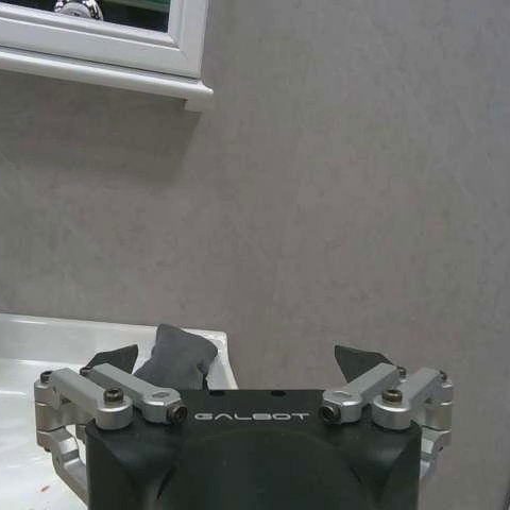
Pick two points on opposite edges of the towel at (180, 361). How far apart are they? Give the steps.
True span: about 8.9 cm
Edge pixels: (151, 351), (208, 371)
Span in pixels = sqrt((208 - 151)^2 + (371 - 351)^2) = 60 px
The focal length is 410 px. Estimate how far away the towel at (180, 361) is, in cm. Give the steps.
Distance = focal length * true span / span in pixels = 410 * 8.9 / 60 = 60.8 cm
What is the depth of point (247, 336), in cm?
69.8
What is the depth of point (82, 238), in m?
0.639
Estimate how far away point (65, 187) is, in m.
0.623
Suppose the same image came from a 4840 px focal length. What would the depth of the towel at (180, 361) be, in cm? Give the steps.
Distance = focal length * true span / span in pixels = 4840 * 8.9 / 60 = 717.9 cm
